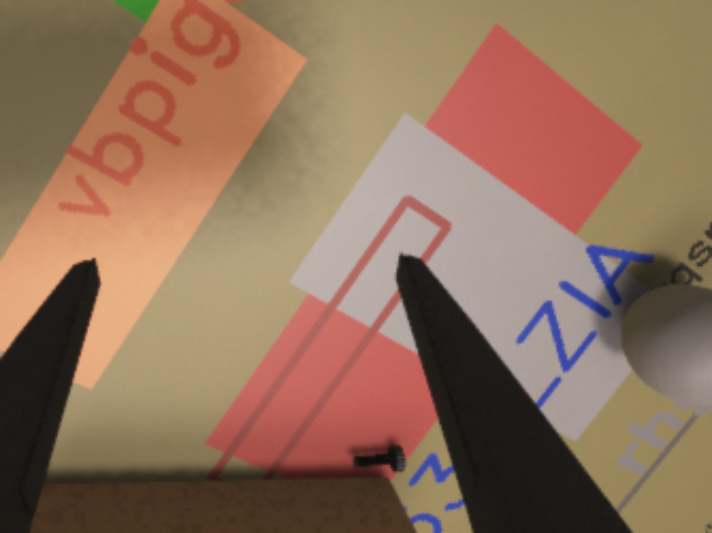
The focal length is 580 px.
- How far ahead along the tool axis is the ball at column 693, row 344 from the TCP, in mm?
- Roughly 55mm.
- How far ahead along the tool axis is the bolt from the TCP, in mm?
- Roughly 51mm.
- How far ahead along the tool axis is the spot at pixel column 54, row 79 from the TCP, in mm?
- Roughly 88mm.
